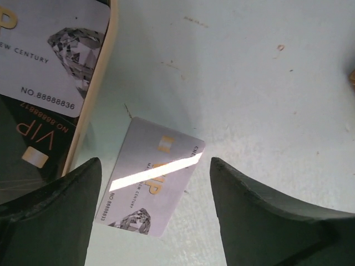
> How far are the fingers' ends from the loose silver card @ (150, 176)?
2.4 cm
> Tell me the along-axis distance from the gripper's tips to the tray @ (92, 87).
0.8 cm
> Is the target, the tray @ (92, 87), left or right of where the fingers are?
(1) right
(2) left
(2)
